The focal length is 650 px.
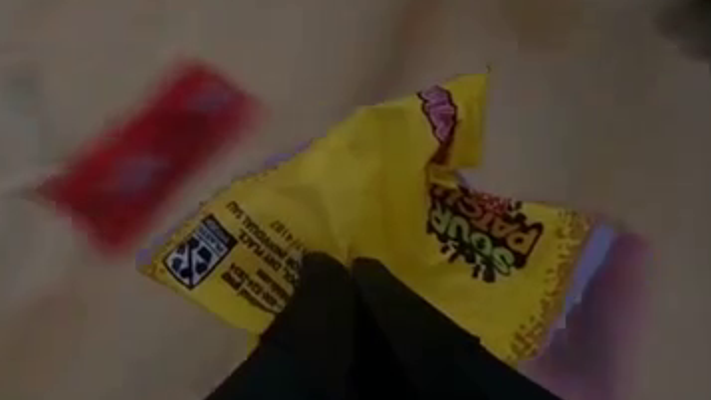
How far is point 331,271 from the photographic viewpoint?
101mm

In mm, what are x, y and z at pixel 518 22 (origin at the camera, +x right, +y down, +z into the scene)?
(95, -105, 387)

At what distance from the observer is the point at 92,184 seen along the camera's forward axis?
322 mm

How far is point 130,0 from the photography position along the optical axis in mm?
361

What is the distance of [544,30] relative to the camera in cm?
38.8

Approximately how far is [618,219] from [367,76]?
0.154 metres

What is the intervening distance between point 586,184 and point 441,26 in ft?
0.395

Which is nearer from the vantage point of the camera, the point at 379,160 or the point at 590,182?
the point at 379,160

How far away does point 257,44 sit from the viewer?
0.361 metres

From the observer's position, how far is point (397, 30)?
37.5 centimetres

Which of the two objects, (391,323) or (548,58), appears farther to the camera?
(548,58)

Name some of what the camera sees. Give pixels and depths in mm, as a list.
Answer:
- yellow candy (399, 211): 126 mm

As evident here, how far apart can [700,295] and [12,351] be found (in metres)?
0.340

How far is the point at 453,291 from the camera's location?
12.8 cm

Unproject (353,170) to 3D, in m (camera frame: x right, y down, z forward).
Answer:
(-0.001, -0.006, 0.121)

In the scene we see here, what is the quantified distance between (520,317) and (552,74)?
0.278 m

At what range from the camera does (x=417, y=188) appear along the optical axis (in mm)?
128

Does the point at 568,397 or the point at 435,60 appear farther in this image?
the point at 435,60
